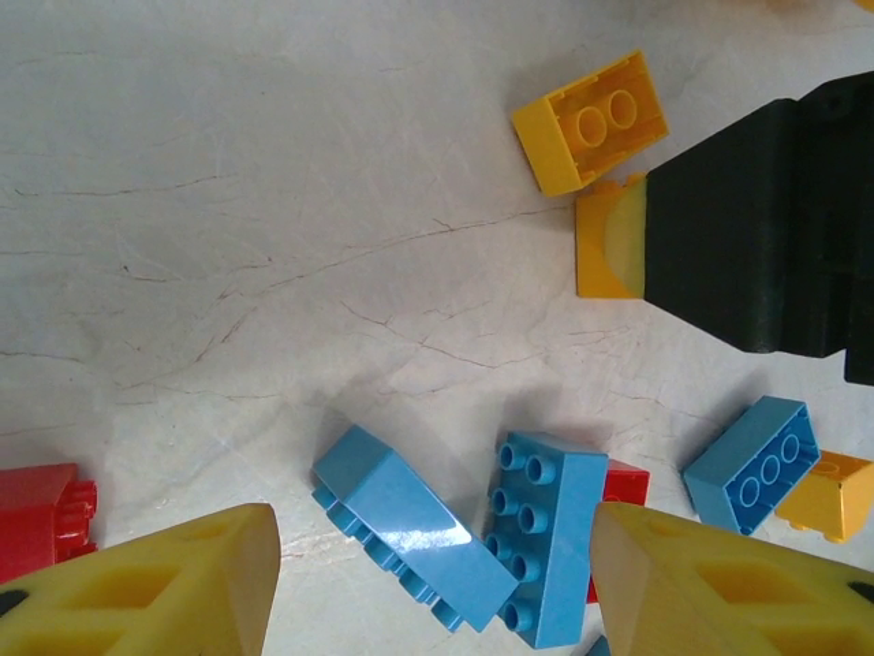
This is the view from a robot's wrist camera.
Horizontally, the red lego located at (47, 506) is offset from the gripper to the left.
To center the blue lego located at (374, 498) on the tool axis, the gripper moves 1.5 centimeters left and 2.9 centimeters down.
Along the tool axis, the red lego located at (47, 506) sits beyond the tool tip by 1.4 centimeters.
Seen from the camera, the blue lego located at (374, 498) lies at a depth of 14.1 centimeters.
